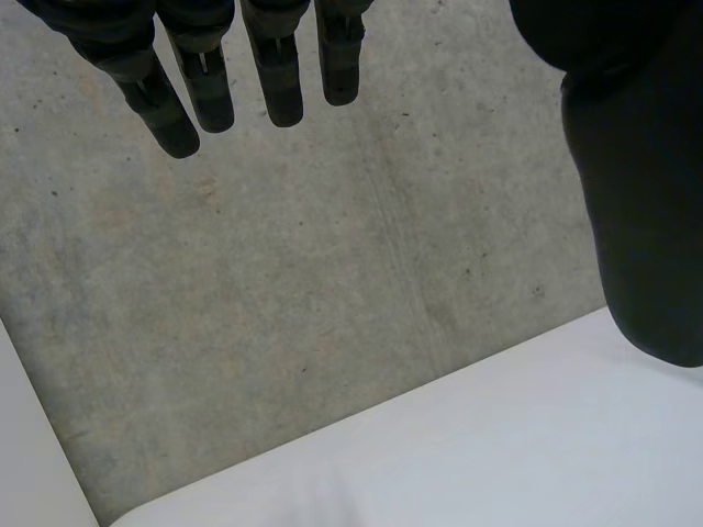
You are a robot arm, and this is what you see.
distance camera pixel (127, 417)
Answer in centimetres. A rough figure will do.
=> 63
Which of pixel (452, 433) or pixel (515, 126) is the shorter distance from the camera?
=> pixel (452, 433)
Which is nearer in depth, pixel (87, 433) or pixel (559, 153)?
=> pixel (87, 433)
